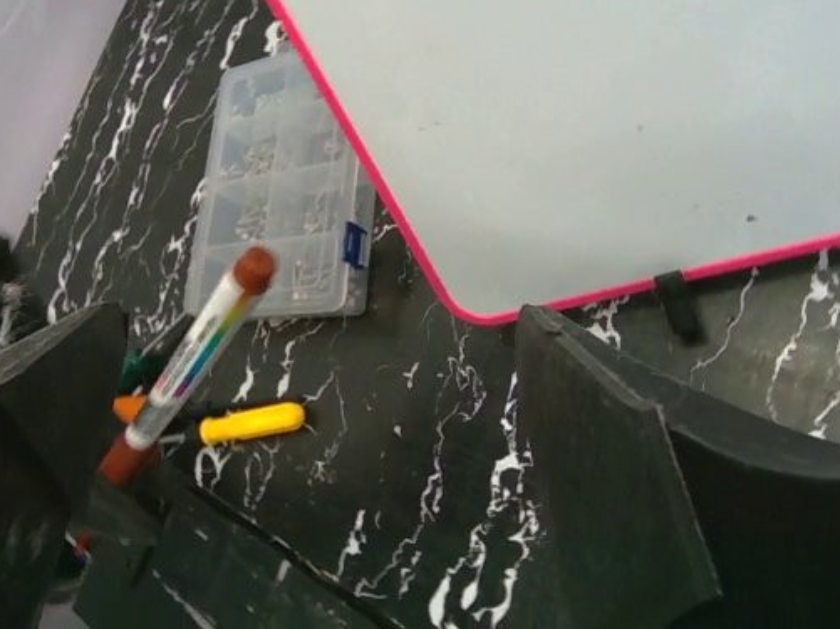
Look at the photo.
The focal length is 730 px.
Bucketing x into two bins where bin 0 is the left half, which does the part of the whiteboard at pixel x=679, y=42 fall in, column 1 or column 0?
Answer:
column 1
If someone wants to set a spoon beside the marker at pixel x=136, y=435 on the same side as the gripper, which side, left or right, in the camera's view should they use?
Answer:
right
